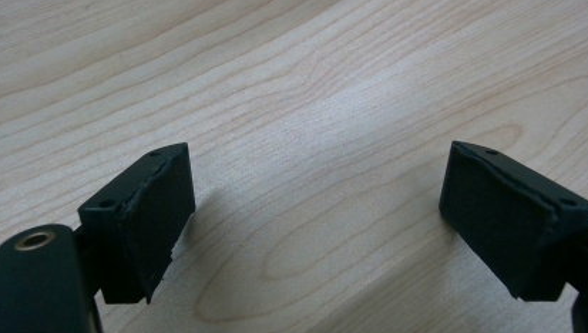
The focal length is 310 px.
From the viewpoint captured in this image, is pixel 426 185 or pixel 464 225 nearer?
pixel 464 225

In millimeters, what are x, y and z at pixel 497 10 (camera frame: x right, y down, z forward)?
(100, -76, 149)

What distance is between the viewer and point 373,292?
0.323 ft

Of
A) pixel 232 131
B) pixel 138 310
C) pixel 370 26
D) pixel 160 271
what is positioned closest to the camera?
pixel 160 271

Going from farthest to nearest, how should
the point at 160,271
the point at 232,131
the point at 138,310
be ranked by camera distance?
the point at 232,131 > the point at 138,310 > the point at 160,271

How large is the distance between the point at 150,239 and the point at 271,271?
0.043 meters

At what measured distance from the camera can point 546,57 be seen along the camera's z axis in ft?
0.448

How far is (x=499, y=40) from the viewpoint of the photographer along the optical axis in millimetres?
141

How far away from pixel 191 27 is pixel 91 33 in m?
0.048

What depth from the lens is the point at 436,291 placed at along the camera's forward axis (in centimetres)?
9.8

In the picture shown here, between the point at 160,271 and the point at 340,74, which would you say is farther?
the point at 340,74

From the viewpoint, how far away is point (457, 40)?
0.465 feet

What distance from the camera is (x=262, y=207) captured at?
0.366 feet

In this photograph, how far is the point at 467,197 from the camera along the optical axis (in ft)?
0.280

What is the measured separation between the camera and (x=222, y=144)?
0.122m

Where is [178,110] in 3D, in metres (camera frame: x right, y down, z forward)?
(-0.048, -0.024, 0.129)

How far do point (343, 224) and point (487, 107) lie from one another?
79mm

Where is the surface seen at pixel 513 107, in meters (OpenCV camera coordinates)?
(0.091, -0.024, 0.126)

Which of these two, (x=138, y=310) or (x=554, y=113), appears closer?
(x=138, y=310)

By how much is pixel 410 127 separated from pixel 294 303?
0.080 metres

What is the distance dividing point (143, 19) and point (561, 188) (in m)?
0.175

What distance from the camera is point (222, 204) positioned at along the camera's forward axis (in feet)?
0.369

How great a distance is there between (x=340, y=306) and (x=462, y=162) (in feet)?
0.186
